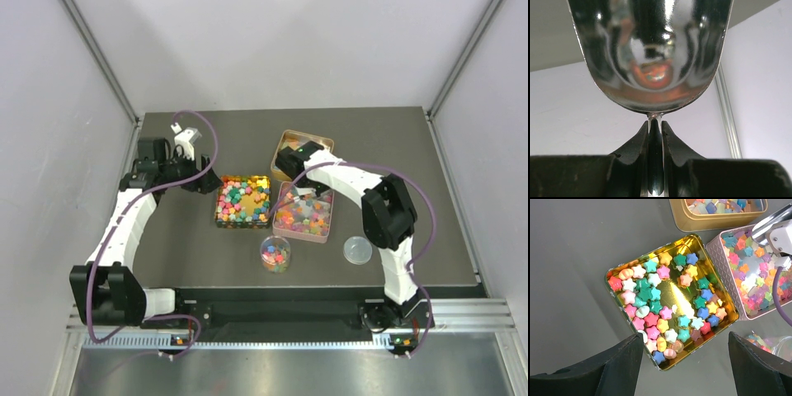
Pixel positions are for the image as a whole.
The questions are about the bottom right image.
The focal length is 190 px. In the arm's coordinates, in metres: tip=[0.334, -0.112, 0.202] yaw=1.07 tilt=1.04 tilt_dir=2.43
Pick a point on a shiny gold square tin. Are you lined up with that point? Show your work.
Shiny gold square tin: at (678, 294)
Going straight down, the gripper lands at: (651, 337)
Error right in the picture ≈ 0.047 m
Error up in the picture ≈ 0.078 m
Picture right, in the arm's axes = (cos(yaw), sin(yaw)) = (cos(1.07), sin(1.07)) = (0.480, 0.877)
Picture up, in the arm's axes = (-sin(yaw), cos(yaw)) = (-0.877, 0.480)
Move = error right · picture right + error up · picture up = 0.047 · (0.480, 0.877) + 0.078 · (-0.877, 0.480) = (-0.046, 0.079) m
Goal = tip + move = (0.334, -0.112) + (-0.046, 0.079) = (0.288, -0.033) m
Length of the move = √((-0.046)² + 0.079²) = 0.091 m
Lined up (within 0.02 m)? 0.091 ≥ 0.02, so no
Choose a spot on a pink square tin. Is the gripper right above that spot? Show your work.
Pink square tin: at (719, 265)
Going straight down, the gripper lands at: (651, 337)
Error right in the picture ≈ 0.125 m
Error up in the picture ≈ 0.136 m
Picture right, in the arm's axes = (cos(yaw), sin(yaw)) = (cos(1.07), sin(1.07)) = (0.480, 0.877)
Picture up, in the arm's axes = (-sin(yaw), cos(yaw)) = (-0.877, 0.480)
Move = error right · picture right + error up · picture up = 0.125 · (0.480, 0.877) + 0.136 · (-0.877, 0.480) = (-0.059, 0.175) m
Goal = tip + move = (0.334, -0.112) + (-0.059, 0.175) = (0.275, 0.063) m
Length of the move = √((-0.059)² + 0.175²) = 0.185 m
Lined up (within 0.02 m)? 0.185 ≥ 0.02, so no
